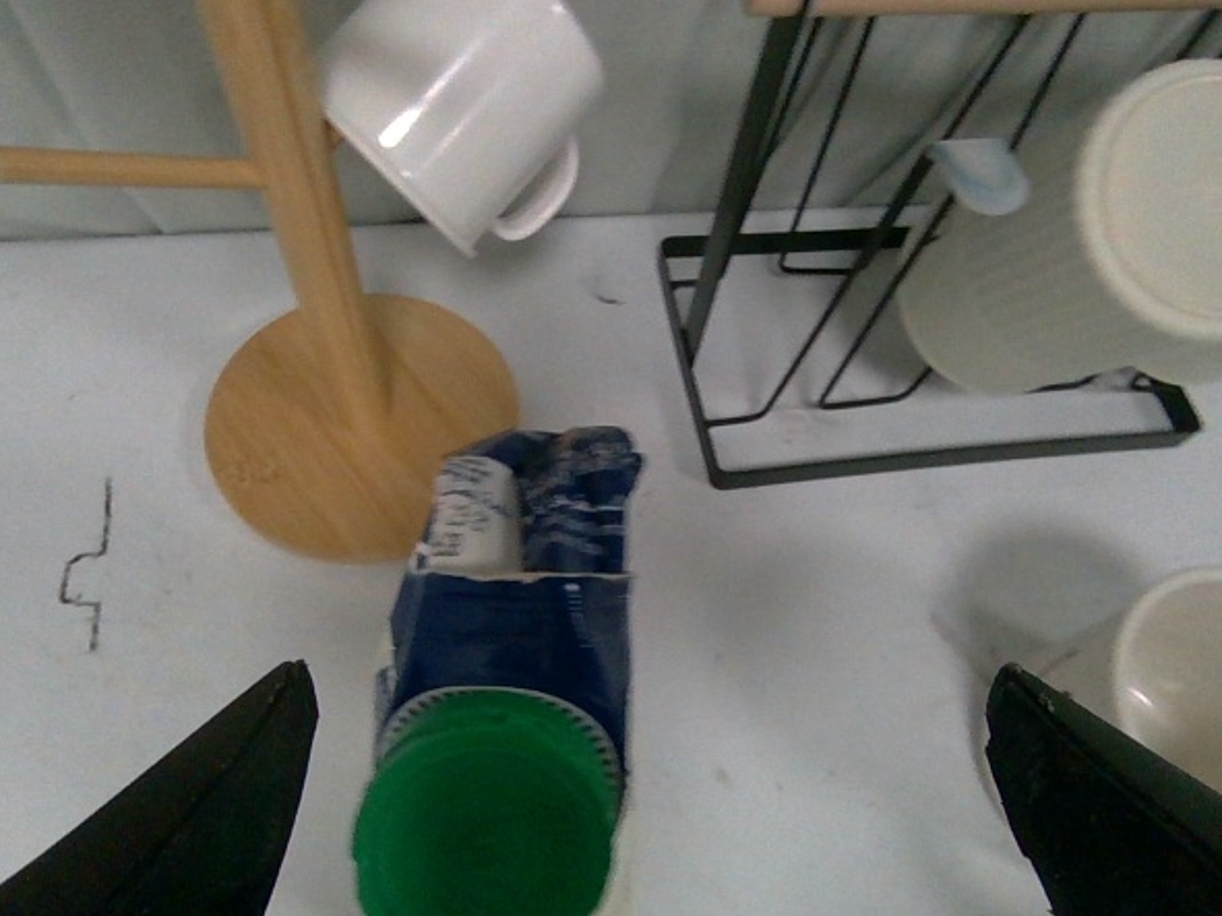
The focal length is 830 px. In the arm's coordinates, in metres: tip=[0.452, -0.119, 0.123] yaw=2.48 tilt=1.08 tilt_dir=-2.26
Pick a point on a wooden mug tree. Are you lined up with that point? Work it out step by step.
Wooden mug tree: pixel (342, 402)
Spot straight below the gripper: (632, 670)
Gap right in the picture ≈ -0.079 m
Gap up in the picture ≈ 0.154 m
Picture right, in the arm's axes = (cos(yaw), sin(yaw)) = (cos(2.48), sin(2.48)) = (-0.789, 0.614)
Picture up, in the arm's axes = (-sin(yaw), cos(yaw)) = (-0.614, -0.789)
Move = gap right · picture right + gap up · picture up = -0.079 · (-0.789, 0.614) + 0.154 · (-0.614, -0.789) = (-0.032, -0.170) m
New position = tip + move = (0.452, -0.119) + (-0.032, -0.170) = (0.420, -0.289) m
Length of the move = √((-0.032)² + (-0.170)²) = 0.173 m
Lined up (within 0.02 m)? 0.173 ≥ 0.02, so no
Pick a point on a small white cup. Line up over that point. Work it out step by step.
Small white cup: pixel (468, 102)
Spot straight below the gripper: (632, 670)
Gap right in the picture ≈ -0.032 m
Gap up in the picture ≈ 0.166 m
Picture right, in the arm's axes = (cos(yaw), sin(yaw)) = (cos(2.48), sin(2.48)) = (-0.789, 0.614)
Picture up, in the arm's axes = (-sin(yaw), cos(yaw)) = (-0.614, -0.789)
Move = gap right · picture right + gap up · picture up = -0.032 · (-0.789, 0.614) + 0.166 · (-0.614, -0.789) = (-0.077, -0.151) m
New position = tip + move = (0.452, -0.119) + (-0.077, -0.151) = (0.375, -0.270) m
Length of the move = √((-0.077)² + (-0.151)²) = 0.169 m
Lined up to begin with (within 0.02 m)? 0.169 ≥ 0.02, so no
